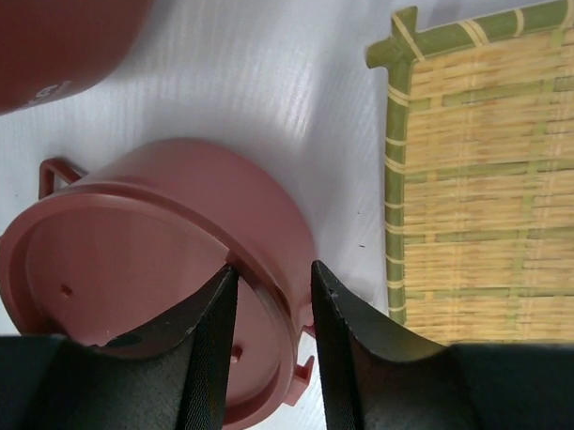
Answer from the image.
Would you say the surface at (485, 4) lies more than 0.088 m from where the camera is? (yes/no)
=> Yes
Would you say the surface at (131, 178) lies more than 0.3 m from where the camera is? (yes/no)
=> No
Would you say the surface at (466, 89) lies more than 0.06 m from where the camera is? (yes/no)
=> Yes
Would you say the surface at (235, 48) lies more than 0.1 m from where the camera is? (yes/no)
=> Yes
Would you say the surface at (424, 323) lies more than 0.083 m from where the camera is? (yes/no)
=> Yes
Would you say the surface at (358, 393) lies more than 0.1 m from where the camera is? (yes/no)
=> No
